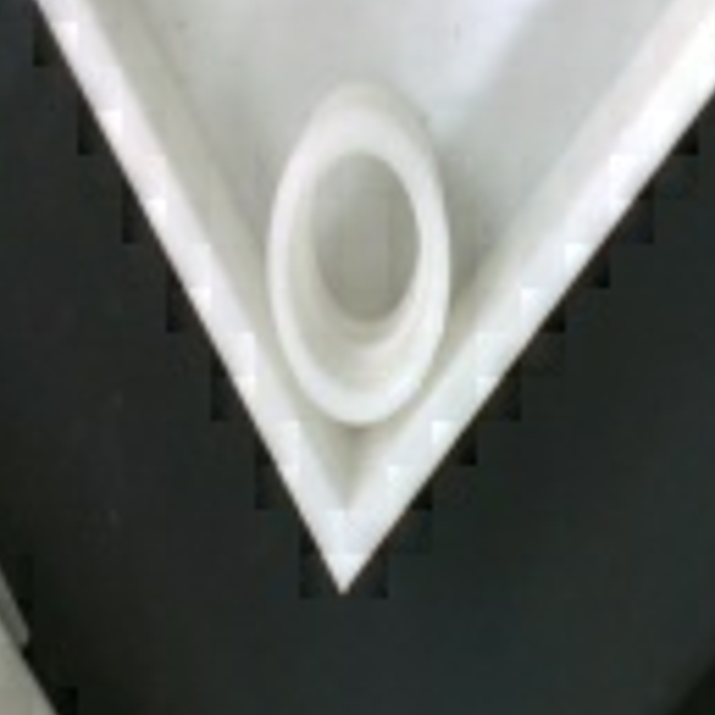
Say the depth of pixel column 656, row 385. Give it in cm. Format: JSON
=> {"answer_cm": 19}
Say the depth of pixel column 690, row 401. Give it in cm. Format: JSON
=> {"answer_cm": 19}
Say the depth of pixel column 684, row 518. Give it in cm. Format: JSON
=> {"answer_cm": 19}
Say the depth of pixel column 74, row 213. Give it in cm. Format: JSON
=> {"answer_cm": 19}
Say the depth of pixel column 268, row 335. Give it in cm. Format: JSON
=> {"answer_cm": 16}
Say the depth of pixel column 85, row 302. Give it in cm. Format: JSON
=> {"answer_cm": 19}
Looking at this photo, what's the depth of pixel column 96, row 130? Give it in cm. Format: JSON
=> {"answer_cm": 18}
